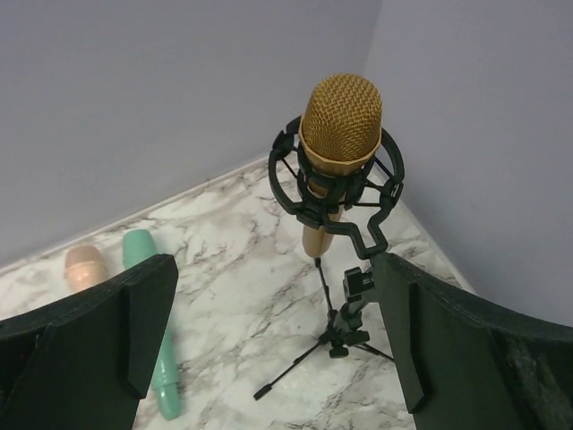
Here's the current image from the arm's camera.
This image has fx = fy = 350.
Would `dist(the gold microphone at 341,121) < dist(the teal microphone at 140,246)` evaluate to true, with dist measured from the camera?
Yes.

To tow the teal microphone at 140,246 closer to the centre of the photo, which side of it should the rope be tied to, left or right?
Right.

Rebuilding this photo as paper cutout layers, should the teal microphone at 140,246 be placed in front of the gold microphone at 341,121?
No.

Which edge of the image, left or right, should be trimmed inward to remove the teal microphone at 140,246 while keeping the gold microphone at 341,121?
Left.

